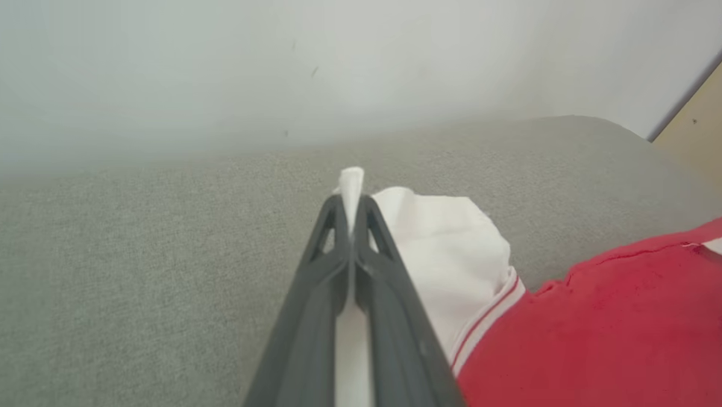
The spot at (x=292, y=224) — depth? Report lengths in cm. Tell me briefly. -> That's 25.9 cm.
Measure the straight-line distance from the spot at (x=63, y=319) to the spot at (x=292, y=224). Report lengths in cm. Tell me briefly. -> They're about 14.2 cm apart.
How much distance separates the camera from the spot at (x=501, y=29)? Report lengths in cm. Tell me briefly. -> About 57.4 cm.
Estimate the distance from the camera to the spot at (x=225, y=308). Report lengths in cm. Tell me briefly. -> Around 19.3 cm.
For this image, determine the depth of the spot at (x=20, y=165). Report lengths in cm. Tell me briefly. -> Looks like 34.6 cm.
